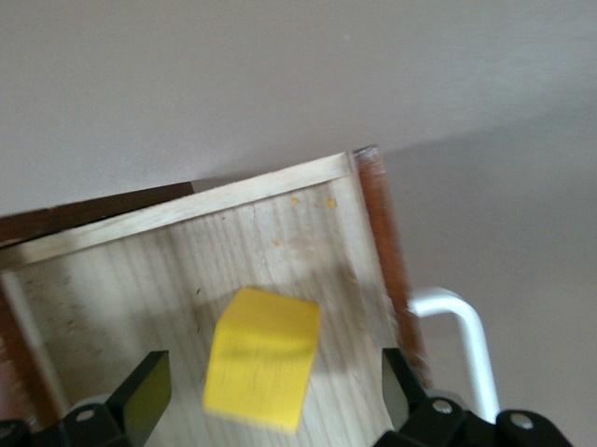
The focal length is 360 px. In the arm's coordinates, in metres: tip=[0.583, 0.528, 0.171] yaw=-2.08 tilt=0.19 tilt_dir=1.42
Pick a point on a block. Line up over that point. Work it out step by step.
Block: pixel (263, 358)
Where the gripper would land: (277, 356)
Offset right in the image ≈ -0.002 m
Offset up in the image ≈ 0.008 m
Image right, in the arm's axes = (cos(yaw), sin(yaw)) = (cos(-2.08), sin(-2.08)) = (-0.487, -0.873)
Image up, in the arm's axes = (-sin(yaw), cos(yaw)) = (0.873, -0.487)
Move = offset right × image right + offset up × image up = -0.002 × (-0.487, -0.873) + 0.008 × (0.873, -0.487) = (0.008, -0.002) m
Goal = tip + move = (0.583, 0.528) + (0.008, -0.002) = (0.591, 0.526) m
Distance to move = √(0.008² + (-0.002)²) = 0.008 m
Already lined up (within 0.02 m)? 0.008 < 0.02, so yes
